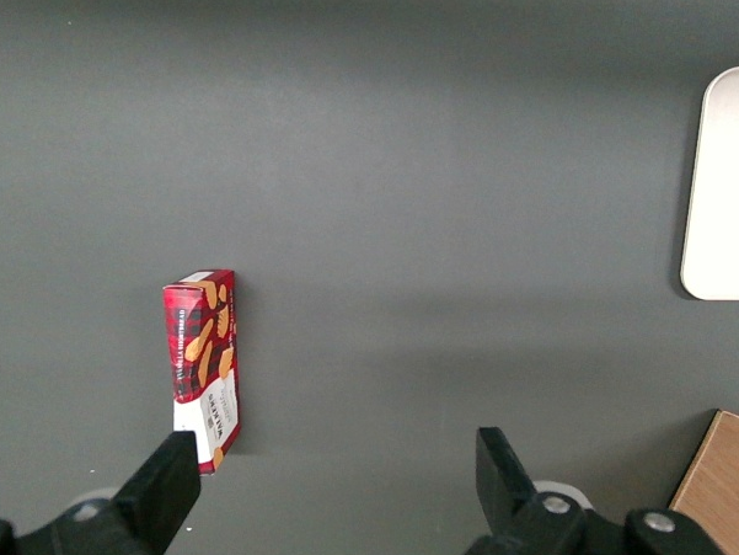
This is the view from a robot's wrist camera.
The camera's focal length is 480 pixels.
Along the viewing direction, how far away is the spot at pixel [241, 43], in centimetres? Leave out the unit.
50.4
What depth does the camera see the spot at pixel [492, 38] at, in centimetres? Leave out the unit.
50.5
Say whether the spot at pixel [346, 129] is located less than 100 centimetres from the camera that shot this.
yes
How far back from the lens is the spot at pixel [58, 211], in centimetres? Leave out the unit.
52.7
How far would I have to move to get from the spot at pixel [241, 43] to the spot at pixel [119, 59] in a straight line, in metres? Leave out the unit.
0.131
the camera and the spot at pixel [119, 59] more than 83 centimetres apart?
no
